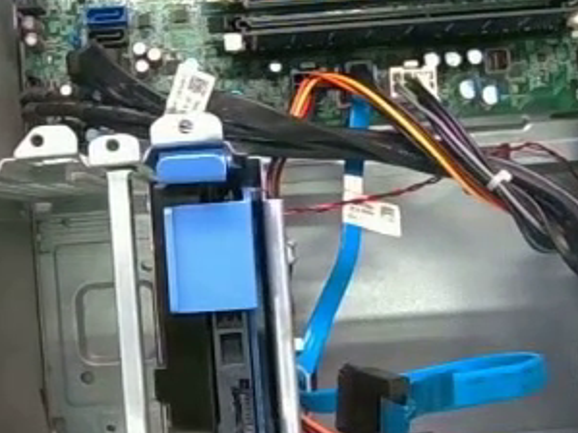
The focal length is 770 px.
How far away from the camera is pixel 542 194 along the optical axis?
274 mm

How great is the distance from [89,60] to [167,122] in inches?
4.09

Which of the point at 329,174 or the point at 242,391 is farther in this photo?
the point at 329,174

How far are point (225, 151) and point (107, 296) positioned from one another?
0.170 meters

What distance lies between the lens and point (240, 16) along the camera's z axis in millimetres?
314

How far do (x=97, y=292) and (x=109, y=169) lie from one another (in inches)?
6.28

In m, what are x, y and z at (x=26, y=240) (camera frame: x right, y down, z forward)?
(-0.112, 0.010, 0.320)

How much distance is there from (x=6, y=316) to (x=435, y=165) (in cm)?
16.7

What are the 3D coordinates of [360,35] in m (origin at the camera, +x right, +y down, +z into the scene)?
(0.028, -0.072, 0.308)

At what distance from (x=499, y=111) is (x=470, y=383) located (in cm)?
15.1

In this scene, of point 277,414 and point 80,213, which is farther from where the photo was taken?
point 80,213

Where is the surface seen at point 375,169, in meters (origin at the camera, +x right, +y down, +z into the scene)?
(0.032, -0.018, 0.289)

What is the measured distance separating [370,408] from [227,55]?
17.4 centimetres

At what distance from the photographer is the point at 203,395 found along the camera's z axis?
189 millimetres

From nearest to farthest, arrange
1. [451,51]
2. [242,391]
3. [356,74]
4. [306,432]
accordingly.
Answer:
[242,391]
[306,432]
[356,74]
[451,51]

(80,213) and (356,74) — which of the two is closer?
(356,74)

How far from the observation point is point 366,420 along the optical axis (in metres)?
0.210

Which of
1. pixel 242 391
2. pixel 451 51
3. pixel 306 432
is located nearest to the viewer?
pixel 242 391

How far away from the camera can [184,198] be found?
0.188 m

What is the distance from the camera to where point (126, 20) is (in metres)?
0.320

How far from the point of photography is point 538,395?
34.9 centimetres

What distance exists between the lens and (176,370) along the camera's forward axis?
18.9 centimetres

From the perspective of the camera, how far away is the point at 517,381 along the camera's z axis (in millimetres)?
218
